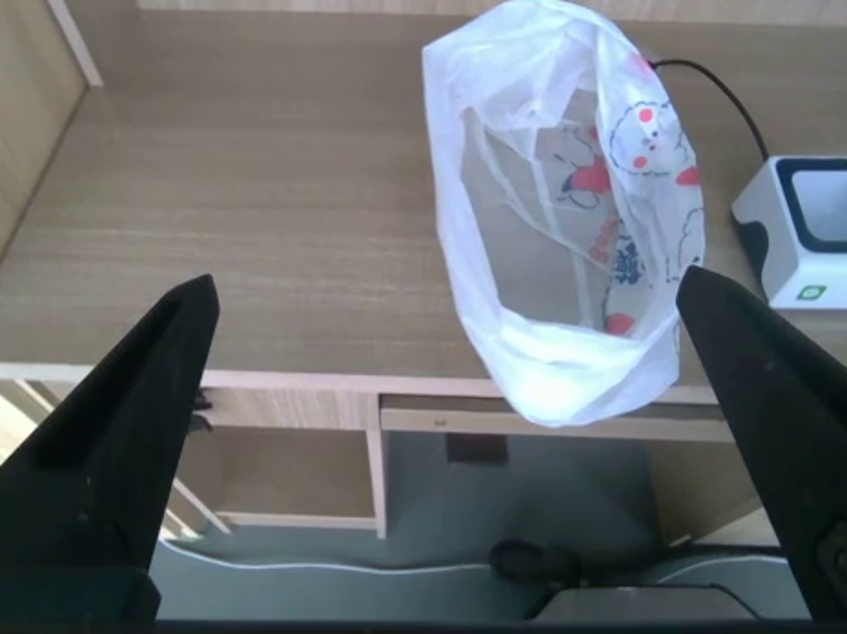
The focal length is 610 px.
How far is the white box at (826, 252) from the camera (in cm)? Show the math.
Actual size ≈ 12.1 cm
Opposite edges: (826, 157), (826, 308)
Size in the image = 308 - 157 = 151 px
Depth = focal length * actual size / size in the image = 610 * 12.1 / 151 = 48.9 cm
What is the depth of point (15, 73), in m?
0.515
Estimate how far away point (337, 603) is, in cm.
100.9
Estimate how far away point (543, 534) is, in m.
1.066
